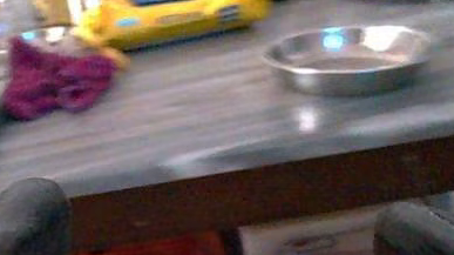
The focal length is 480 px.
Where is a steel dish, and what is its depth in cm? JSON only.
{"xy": [349, 54], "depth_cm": 46.1}
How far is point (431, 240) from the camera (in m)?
0.081
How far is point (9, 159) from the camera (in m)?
0.391
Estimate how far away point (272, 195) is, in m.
0.369
